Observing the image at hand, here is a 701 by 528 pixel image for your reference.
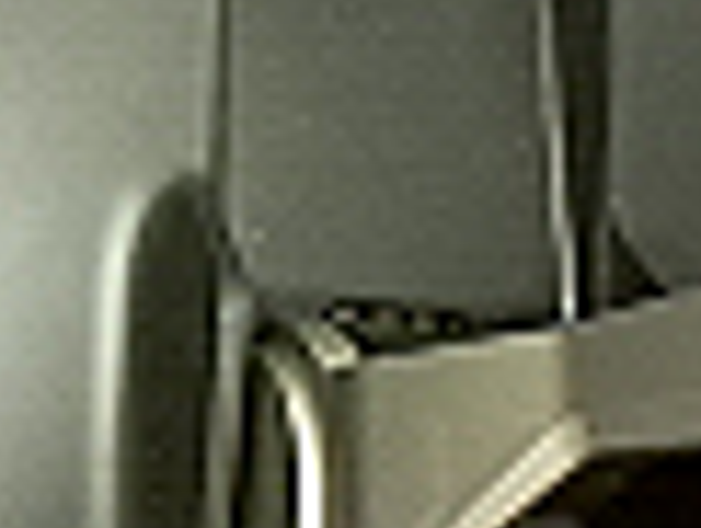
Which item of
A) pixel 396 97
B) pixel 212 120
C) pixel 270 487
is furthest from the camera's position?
pixel 396 97

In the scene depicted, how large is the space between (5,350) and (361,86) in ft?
0.659

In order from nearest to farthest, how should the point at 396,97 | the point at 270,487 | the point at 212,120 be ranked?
the point at 270,487, the point at 212,120, the point at 396,97

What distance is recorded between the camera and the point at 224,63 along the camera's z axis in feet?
1.418

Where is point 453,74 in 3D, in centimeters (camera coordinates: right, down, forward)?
(4.4, -8.5, 48.9)

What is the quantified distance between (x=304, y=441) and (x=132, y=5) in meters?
0.184

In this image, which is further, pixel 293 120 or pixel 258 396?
pixel 293 120

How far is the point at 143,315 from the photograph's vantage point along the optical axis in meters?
0.367

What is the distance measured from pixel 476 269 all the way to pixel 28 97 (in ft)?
0.686

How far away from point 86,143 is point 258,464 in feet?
0.443

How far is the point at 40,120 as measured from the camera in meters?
0.370

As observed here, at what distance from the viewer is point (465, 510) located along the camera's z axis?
27.3 cm

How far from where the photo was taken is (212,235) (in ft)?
1.198

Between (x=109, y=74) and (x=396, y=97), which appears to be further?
(x=396, y=97)

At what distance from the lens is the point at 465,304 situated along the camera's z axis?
46.5 cm

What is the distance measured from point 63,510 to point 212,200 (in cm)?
12.6

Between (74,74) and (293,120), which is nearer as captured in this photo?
(74,74)

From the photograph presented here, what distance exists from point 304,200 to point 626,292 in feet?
0.484

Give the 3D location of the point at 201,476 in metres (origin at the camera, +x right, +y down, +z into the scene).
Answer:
(-0.051, 0.072, 0.345)

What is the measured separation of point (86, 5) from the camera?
38.5 centimetres

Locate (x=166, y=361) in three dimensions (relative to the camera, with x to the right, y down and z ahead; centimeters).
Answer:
(-6.5, 3.5, 35.9)

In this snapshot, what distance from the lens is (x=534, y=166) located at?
19.54 inches

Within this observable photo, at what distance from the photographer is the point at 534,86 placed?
1.665 feet
